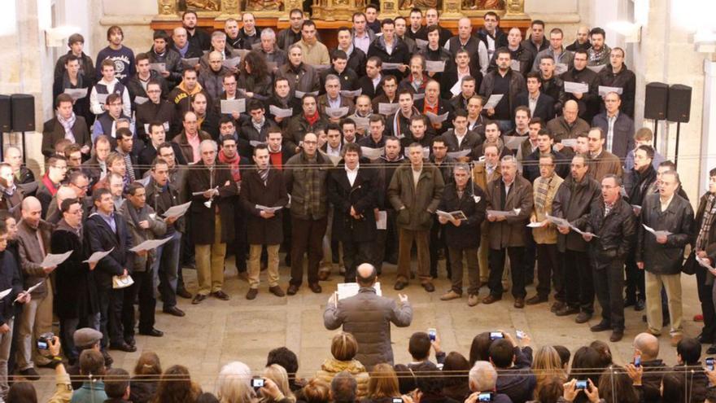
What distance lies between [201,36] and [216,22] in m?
2.08

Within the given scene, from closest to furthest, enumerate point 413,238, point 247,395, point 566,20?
point 247,395 < point 413,238 < point 566,20

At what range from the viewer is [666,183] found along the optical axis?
15.3 meters

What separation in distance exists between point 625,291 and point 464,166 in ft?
7.50

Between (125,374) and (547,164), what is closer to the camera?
(125,374)

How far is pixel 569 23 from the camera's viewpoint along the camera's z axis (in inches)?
906

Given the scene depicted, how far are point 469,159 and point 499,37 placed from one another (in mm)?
3841

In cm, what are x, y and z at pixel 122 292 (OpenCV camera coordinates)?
(-237, 92, 1543)

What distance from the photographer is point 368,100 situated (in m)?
18.2

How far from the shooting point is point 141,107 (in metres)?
18.4

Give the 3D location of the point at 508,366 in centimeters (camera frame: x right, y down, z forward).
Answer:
(114, 125, 1165)

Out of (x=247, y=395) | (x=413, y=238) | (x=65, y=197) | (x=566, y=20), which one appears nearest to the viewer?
(x=247, y=395)

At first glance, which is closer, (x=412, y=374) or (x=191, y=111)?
(x=412, y=374)

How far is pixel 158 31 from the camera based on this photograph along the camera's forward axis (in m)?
20.1

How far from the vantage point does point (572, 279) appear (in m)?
16.5

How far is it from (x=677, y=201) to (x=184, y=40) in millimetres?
7587

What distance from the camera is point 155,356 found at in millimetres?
11688

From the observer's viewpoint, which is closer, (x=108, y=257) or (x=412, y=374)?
(x=412, y=374)

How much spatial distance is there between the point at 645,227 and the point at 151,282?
5.07 meters

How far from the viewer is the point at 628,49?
66.2 feet

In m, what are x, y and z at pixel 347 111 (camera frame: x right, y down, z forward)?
(-0.12, -1.07, 18.31)

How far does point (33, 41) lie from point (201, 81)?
2.12 metres

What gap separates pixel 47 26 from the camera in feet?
63.8
